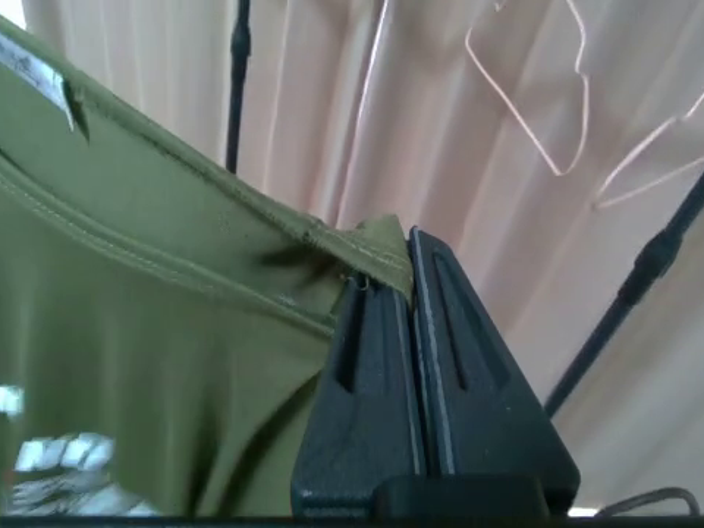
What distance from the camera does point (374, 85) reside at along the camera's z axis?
2.948 ft

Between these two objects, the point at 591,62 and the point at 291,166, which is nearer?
the point at 591,62

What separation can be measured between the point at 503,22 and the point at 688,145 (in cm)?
34.1

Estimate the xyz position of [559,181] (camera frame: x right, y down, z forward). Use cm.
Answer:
(36.2, -14.4, 82.2)

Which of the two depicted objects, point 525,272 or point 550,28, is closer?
point 550,28

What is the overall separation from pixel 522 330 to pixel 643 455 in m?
0.40

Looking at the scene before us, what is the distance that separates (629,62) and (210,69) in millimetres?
829

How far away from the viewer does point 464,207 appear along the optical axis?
934mm

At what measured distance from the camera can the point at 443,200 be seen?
3.103 ft

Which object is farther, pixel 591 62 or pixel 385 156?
pixel 385 156

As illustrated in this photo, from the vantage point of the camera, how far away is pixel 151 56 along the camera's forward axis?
44.64 inches

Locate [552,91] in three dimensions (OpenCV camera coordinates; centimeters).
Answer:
(32.4, -27.8, 76.0)

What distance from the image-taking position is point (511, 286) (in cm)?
96.9

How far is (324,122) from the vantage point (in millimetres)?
1005

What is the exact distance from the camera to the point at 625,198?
30.91 inches

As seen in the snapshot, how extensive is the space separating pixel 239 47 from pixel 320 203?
0.37 metres

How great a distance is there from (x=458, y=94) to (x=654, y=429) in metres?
0.80

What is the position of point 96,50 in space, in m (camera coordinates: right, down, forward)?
(-0.645, -0.539, 1.221)

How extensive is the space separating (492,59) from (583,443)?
0.87 m

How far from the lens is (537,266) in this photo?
3.012 feet

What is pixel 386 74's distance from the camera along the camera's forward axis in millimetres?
877
